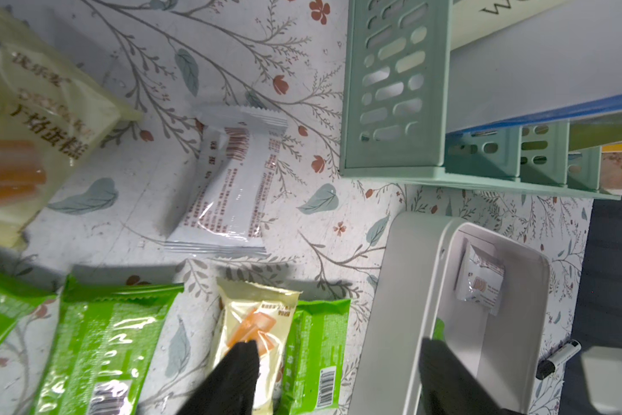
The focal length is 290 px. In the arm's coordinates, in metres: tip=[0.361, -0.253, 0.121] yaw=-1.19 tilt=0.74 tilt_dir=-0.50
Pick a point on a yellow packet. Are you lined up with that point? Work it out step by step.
Yellow packet: at (255, 326)
Going straight down, the gripper lands at: (242, 278)
Gap right in the image ≈ 0.004 m
Gap up in the image ≈ -0.024 m
Image right, in the arm's axes = (cos(yaw), sin(yaw)) = (cos(-1.19), sin(-1.19)) = (0.372, -0.928)
Image up, in the arm's axes = (-sin(yaw), cos(yaw)) = (0.928, 0.372)
Move = gap right × image right + gap up × image up = 0.004 × (0.372, -0.928) + (-0.024) × (0.928, 0.372) = (-0.021, -0.013) m
Target = tip + move = (0.361, -0.253) + (-0.021, -0.013) = (0.340, -0.266) m
Length of the move = √((-0.021)² + (-0.013)²) = 0.025 m
Lined up (within 0.02 m)? 0.025 ≥ 0.02, so no
